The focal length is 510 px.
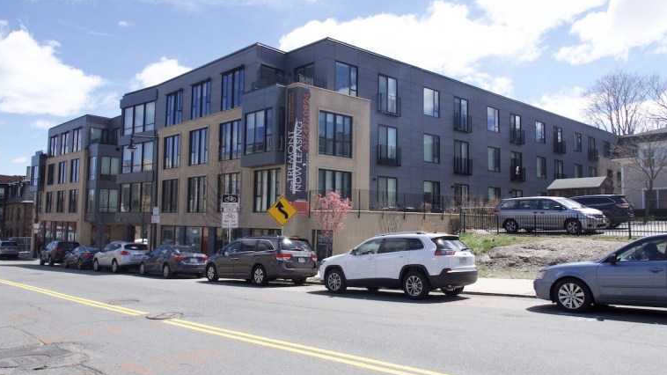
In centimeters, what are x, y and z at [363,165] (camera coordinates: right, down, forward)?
(176, -130, 2985)

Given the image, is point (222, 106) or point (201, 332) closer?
point (201, 332)

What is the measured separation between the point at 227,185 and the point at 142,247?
23.7 ft

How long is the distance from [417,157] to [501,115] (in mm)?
11281

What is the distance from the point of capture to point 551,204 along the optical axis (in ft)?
73.1

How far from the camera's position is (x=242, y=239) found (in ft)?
60.0

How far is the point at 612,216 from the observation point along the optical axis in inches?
919

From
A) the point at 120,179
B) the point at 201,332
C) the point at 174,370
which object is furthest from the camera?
the point at 120,179

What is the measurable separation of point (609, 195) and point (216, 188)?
21.7 m

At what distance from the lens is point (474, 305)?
39.0ft

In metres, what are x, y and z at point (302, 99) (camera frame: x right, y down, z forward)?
(-1.62, -4.58, 26.62)

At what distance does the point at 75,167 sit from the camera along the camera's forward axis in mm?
52329

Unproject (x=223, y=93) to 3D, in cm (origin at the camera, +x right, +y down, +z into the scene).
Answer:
(-706, -604, 3308)

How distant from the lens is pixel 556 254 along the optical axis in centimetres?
1744

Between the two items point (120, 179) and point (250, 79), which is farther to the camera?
point (120, 179)

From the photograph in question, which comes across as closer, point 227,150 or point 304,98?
point 304,98

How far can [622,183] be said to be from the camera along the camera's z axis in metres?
40.2

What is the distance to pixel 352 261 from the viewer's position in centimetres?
1420

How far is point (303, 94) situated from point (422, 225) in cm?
938

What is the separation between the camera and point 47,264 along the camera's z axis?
117 feet

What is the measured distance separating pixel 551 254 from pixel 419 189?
1674 cm

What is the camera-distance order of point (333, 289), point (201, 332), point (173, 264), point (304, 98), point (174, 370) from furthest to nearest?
point (304, 98), point (173, 264), point (333, 289), point (201, 332), point (174, 370)

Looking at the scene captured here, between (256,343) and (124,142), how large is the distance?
39348 mm
